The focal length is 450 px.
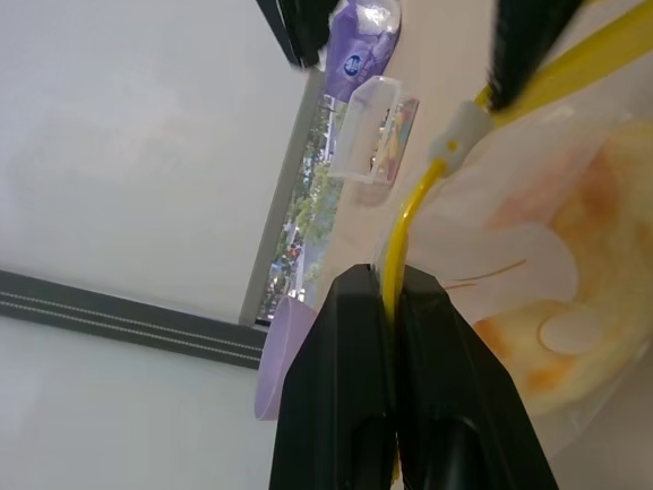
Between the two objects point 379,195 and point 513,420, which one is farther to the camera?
point 379,195

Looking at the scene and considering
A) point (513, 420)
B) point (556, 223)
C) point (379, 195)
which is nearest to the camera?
point (513, 420)

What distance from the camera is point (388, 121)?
0.417m

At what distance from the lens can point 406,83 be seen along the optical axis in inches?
16.42

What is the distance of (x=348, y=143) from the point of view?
421mm

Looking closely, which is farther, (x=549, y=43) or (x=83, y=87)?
(x=83, y=87)

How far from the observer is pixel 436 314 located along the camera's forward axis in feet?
0.232

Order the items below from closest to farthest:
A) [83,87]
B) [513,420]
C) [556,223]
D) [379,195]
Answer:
[513,420], [556,223], [379,195], [83,87]

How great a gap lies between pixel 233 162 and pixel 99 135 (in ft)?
0.663

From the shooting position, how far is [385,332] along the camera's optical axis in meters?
0.068

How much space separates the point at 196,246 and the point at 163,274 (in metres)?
0.069

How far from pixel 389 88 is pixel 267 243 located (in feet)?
1.319

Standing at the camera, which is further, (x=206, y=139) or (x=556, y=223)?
(x=206, y=139)

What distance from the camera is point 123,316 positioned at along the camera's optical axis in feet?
2.285

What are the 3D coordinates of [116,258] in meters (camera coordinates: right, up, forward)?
(-0.331, -0.022, 0.708)

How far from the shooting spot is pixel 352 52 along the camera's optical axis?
1.592 feet

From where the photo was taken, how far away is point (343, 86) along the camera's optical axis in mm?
484

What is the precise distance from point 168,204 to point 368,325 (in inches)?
27.27

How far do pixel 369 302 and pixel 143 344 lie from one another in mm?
695

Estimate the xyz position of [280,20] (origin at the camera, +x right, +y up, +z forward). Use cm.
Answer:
(-1.0, 4.9, 9.7)

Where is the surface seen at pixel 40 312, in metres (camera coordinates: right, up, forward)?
(-0.431, -0.103, 0.677)

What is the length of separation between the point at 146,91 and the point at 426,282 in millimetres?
712

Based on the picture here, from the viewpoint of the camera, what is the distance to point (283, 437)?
0.201ft
